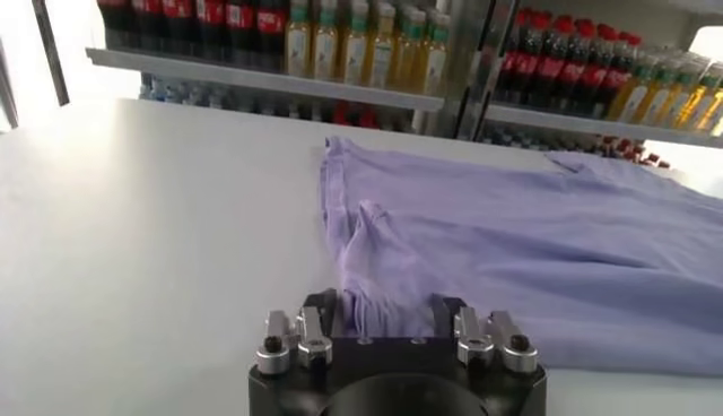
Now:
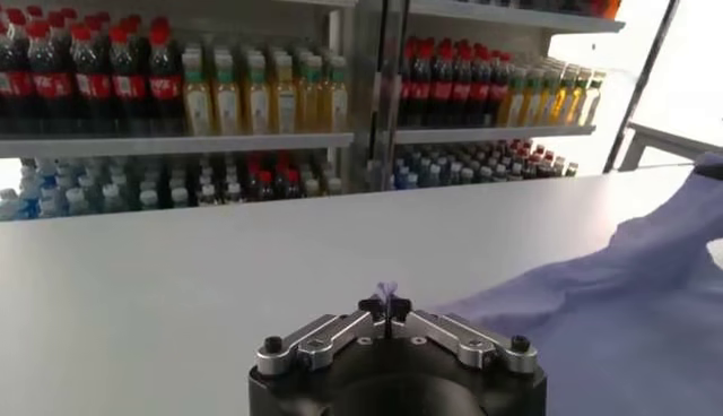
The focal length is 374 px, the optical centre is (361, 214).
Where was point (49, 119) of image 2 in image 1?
[167, 38]
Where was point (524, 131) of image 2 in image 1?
[639, 131]
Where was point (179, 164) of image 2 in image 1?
[269, 104]
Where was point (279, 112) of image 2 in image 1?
[373, 64]
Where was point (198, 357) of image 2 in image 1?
[247, 225]
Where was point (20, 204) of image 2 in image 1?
hidden
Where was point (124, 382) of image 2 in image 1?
[177, 227]
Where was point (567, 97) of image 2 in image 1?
[704, 99]
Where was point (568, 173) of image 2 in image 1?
hidden
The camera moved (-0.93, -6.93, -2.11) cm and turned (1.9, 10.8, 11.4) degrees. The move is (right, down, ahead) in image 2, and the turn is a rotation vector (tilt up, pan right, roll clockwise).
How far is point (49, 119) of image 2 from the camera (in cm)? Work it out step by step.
Match in image 1: (167, 38)
Lens distortion: small
Corrected for the turn = (167, 38) rotated by (-1.9, -10.8, -11.4) degrees = (35, 84)
Shift in y = 84 − 119 = -35 px
Pixels from centre = 84 − 214 = -130 px
Depth = (focal length × move down − pixels from centre × move ahead) / shift = (374 × (-6.93) − (-130) × (-2.11)) / (-35) = (-2591.82 − 274.3) / (-35) = -2866.12 / (-35) = 81.9 cm
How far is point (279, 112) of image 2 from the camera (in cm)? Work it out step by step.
Match in image 1: (373, 64)
Lens distortion: small
Corrected for the turn = (373, 64) rotated by (-1.9, -10.8, -11.4) degrees = (274, 83)
Shift in y = 83 − 112 = -29 px
Pixels from centre = 83 − 214 = -131 px
Depth = (focal length × move down − pixels from centre × move ahead) / shift = (374 × (-6.93) − (-131) × (-2.11)) / (-29) = (-2591.82 − 276.41) / (-29) = -2868.23 / (-29) = 98.9 cm
